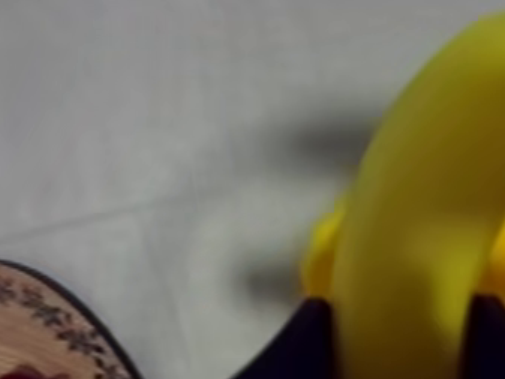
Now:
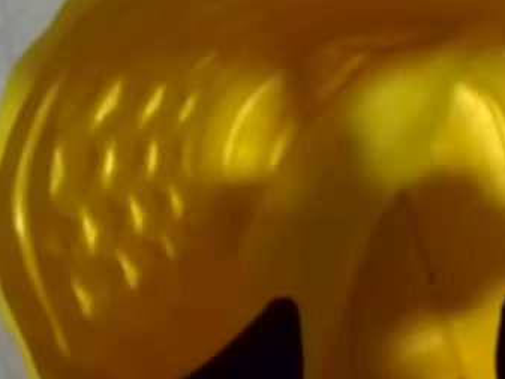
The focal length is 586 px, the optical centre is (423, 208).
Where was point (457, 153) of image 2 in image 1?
out of view
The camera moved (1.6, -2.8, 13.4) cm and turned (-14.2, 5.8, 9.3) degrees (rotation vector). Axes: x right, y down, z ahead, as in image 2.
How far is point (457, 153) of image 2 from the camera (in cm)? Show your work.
Same point in image 1: out of view, so can't triangulate
Depth: about 21.2 cm
